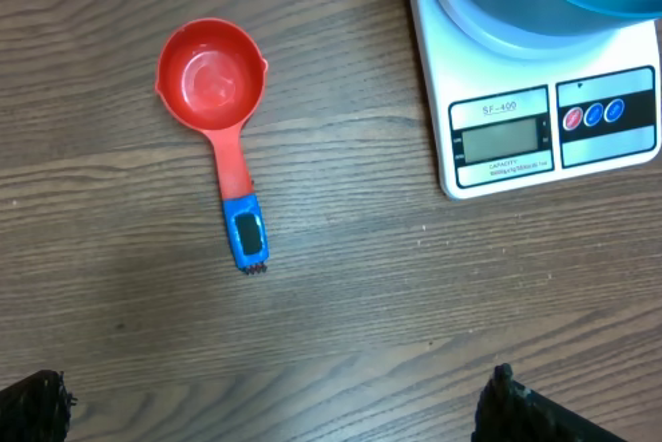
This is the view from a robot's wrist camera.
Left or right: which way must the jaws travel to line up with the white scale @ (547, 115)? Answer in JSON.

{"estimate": "right"}

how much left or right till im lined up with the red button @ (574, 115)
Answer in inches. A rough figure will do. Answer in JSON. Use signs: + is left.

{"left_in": -8}

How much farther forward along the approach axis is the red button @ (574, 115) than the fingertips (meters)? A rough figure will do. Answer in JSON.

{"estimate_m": 0.22}

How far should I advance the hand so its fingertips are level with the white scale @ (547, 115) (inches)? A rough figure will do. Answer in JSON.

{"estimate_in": 9}

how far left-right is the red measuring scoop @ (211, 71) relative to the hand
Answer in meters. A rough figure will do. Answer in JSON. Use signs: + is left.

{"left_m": 0.04}

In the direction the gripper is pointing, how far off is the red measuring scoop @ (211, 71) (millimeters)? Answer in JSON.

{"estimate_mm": 225}

